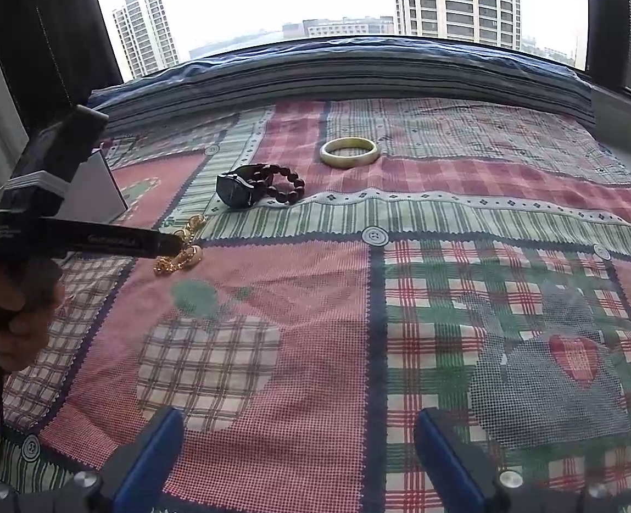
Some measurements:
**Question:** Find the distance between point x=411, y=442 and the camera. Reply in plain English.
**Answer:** From where the picture was taken, point x=411, y=442 is about 16.4 centimeters away.

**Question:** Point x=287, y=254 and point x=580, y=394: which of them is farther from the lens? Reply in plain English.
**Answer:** Depth comparison of point x=287, y=254 and point x=580, y=394: the farther is point x=287, y=254.

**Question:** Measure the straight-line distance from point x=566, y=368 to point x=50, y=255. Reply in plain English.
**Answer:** Going straight from point x=566, y=368 to point x=50, y=255 covers 34.9 centimeters.

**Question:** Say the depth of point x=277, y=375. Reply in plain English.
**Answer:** From the lens, point x=277, y=375 is about 20.7 centimeters away.

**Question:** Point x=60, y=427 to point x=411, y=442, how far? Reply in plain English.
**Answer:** The 3D distance between point x=60, y=427 and point x=411, y=442 comes to 25.3 centimeters.

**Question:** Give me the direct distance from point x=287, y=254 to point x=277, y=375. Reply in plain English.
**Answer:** Between point x=287, y=254 and point x=277, y=375, the distance is 12.0 centimeters.

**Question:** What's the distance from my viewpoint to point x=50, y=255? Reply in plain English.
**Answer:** Along the camera's viewing axis, point x=50, y=255 is 16.1 centimeters out.

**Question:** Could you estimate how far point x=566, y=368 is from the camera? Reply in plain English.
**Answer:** The scene depth at point x=566, y=368 is 17.9 centimeters.

